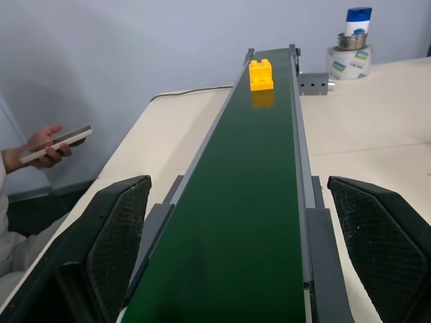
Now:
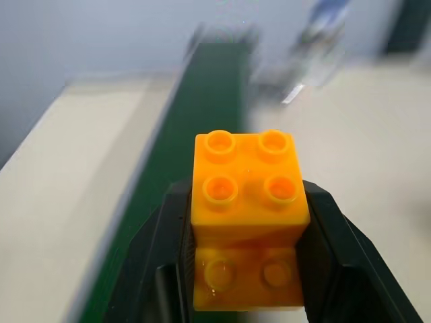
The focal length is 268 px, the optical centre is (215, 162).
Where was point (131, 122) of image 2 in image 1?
[204, 113]
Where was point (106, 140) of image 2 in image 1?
[187, 125]
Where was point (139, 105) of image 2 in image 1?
[208, 104]
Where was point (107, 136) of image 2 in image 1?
[188, 123]
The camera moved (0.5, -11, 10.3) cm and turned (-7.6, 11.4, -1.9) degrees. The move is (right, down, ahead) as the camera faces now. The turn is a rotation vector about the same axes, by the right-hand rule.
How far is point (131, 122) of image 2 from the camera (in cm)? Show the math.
Match in image 1: (204, 113)
Lens distortion: small
Without the rotation = (204, 113) rotated by (7.6, -11.4, 1.9) degrees = (150, 72)
Disparity in y = 72 - 122 = -50 px
Pixels from centre = 72 - 162 = -90 px
Depth = (focal length * move down - pixels from centre * move ahead) / disparity = (268 * (-11) - (-90) * 10.3) / (-50) = (-2948 - (-927)) / (-50) = -2021 / (-50) = 40.4 cm
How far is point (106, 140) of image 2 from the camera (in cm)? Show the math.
Match in image 1: (187, 125)
Lens distortion: small
Without the rotation = (187, 125) rotated by (7.6, -11.4, 1.9) degrees = (131, 83)
Disparity in y = 83 - 140 = -57 px
Pixels from centre = 83 - 162 = -79 px
Depth = (focal length * move down - pixels from centre * move ahead) / disparity = (268 * (-11) - (-79) * 10.3) / (-57) = (-2948 - (-813.7)) / (-57) = -2134.3 / (-57) = 37.4 cm
